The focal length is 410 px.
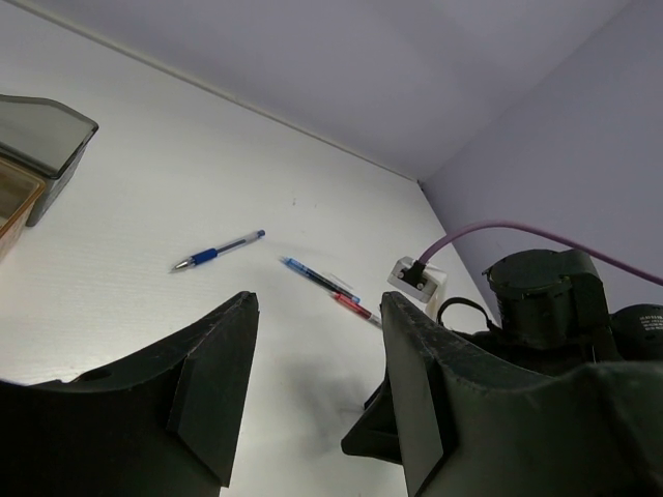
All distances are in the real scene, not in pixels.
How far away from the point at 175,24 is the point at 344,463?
57.3cm

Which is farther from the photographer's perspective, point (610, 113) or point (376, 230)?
point (610, 113)

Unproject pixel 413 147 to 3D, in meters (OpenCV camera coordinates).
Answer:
(0.178, -0.239, 0.907)

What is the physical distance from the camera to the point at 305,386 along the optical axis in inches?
15.72

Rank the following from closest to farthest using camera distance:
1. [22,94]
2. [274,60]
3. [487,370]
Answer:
[487,370] → [22,94] → [274,60]

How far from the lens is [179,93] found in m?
0.55

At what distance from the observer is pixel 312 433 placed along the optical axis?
373 millimetres

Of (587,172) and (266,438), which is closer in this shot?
(266,438)

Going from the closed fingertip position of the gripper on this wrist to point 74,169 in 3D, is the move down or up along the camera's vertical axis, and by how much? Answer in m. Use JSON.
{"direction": "up", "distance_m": 0.087}

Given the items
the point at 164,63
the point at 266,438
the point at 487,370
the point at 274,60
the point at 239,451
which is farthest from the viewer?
the point at 274,60

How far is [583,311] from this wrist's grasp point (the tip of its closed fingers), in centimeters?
21.8

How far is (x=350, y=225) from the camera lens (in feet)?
2.12

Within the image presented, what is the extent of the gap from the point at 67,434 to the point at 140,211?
379 millimetres

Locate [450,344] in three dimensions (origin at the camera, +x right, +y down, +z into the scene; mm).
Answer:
(26, 21, 93)

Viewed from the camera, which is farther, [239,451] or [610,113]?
[610,113]

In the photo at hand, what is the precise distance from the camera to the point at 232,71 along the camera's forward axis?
619 mm

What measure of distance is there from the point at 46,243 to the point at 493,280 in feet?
1.13

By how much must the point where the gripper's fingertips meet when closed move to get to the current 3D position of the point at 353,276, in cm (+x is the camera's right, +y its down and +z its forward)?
(3.3, 1.5, 41.5)

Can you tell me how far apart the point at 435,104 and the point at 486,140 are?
194 millimetres

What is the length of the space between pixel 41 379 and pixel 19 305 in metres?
0.06

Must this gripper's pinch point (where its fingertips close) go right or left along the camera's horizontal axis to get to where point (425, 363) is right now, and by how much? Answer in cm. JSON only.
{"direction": "right", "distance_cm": 2.4}

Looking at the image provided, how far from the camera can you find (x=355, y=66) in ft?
2.24

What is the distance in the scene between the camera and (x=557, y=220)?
2.635 feet

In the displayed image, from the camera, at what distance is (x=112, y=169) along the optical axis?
0.40 meters

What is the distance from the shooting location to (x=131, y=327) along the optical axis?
1.048 feet

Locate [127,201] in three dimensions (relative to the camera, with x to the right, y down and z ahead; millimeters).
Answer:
(-199, -51, 388)

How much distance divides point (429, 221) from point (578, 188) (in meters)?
0.29
